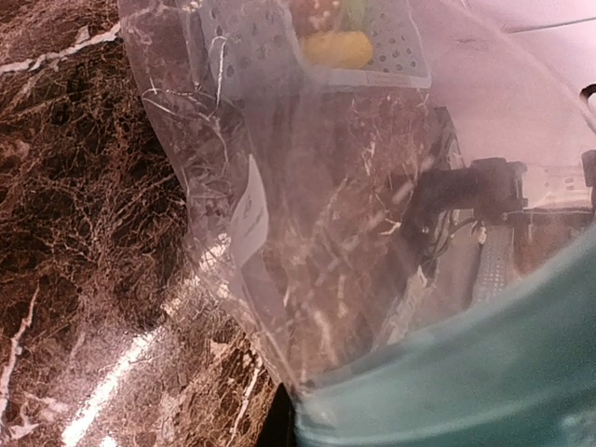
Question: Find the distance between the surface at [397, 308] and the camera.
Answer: Roughly 16.7 cm

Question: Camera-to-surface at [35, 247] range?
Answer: Roughly 12.8 cm

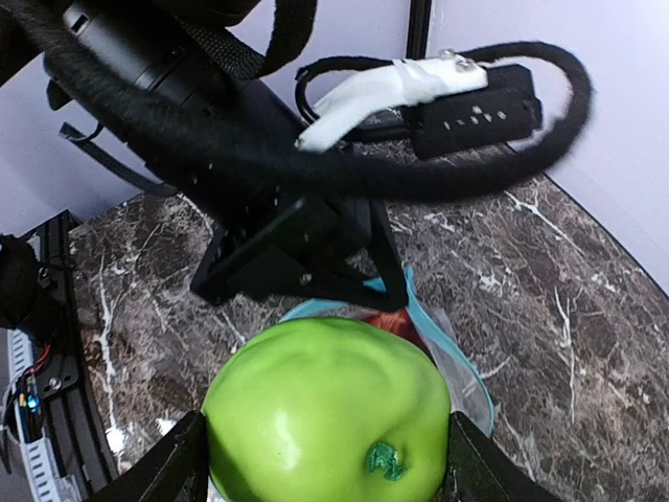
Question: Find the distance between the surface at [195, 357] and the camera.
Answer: Roughly 35.1 cm

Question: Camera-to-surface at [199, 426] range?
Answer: Roughly 8.5 cm

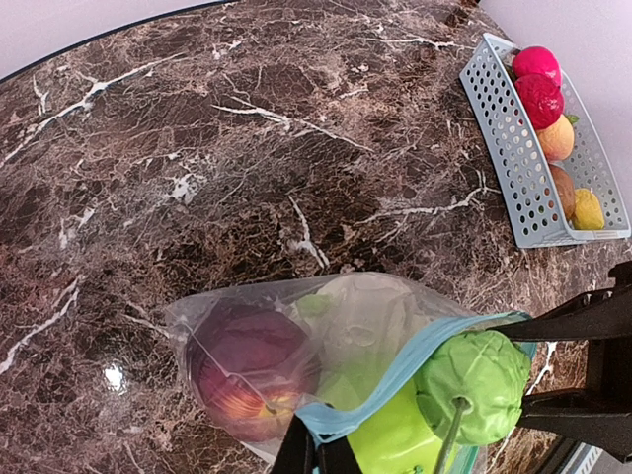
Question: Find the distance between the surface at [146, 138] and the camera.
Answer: Roughly 28.4 cm

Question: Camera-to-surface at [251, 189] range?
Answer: Roughly 29.4 cm

